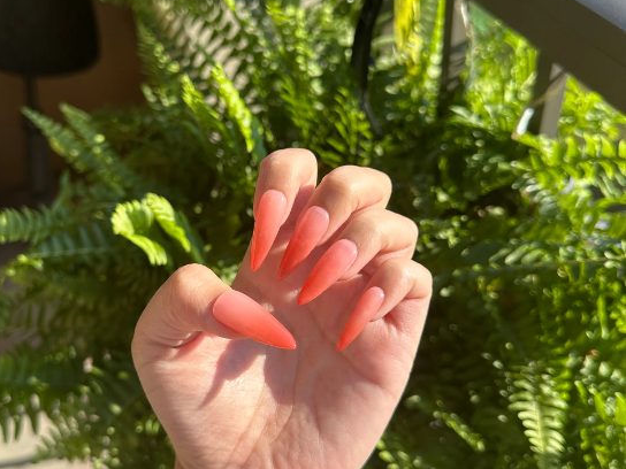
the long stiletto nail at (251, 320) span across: 0.4 in
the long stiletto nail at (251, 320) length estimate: 1.2 in
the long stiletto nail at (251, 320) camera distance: 10.9 in
